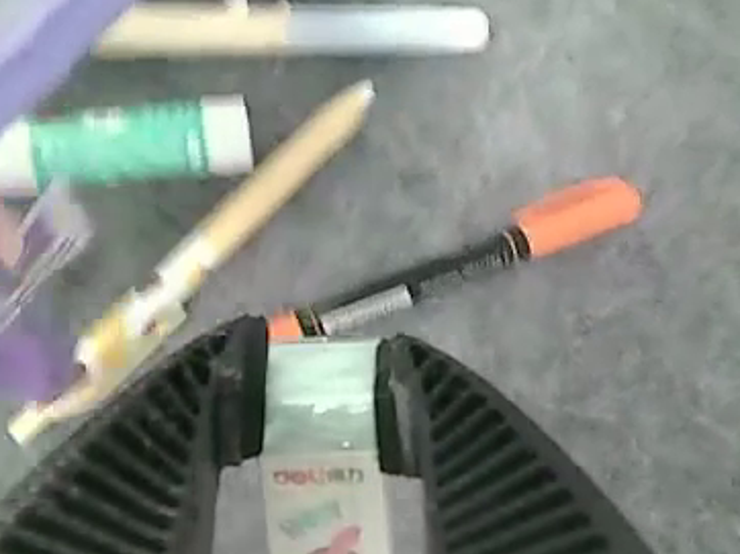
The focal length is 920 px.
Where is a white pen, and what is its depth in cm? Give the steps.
Pixel: (305, 29)
Endpoints: (289, 2), (290, 55)
Size in the image = √((290 − 289)² + (55 − 2)²) = 53 px
Actual size ≈ 1.6 cm
Distance from the camera = focal length × actual size / size in the image = 920 × 1.6 / 53 = 27.8 cm
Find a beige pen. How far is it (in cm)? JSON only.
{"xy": [229, 217], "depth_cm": 27.1}
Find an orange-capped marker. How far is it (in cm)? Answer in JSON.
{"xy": [473, 254], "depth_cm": 28.9}
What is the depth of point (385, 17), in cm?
28.4
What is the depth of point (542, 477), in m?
0.099
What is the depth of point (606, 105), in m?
0.302
